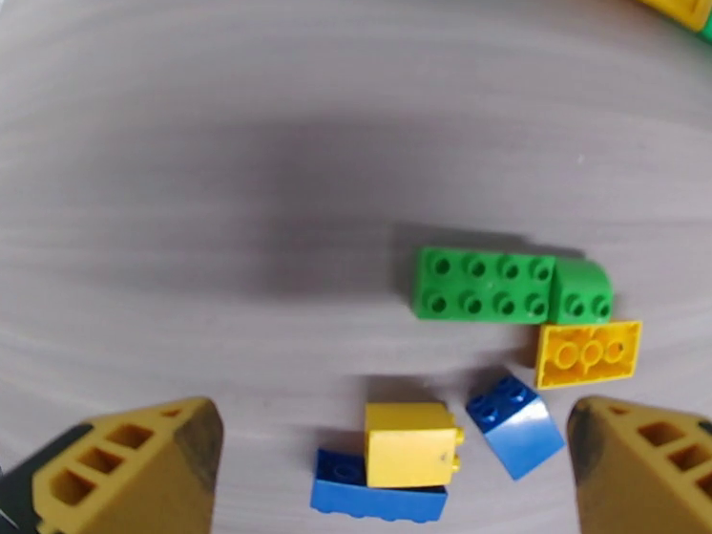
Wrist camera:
Based on the image, should the gripper go left or right to approach the blue brick near [340, 490]? left
Hey, how would you shift the yellow lego near [411, 437] so it ends up where the blue brick near [340, 490] is? Use the camera's left/right, up/down and forward/back. 0.032 m left / 0.030 m down / 0.002 m back
Which way does the green lego near [470, 287] need to move, left or right, to be horizontally centred in the photo? left
To reach the yellow lego near [411, 437] in this image, which way should the green lego near [470, 287] go vertically? down
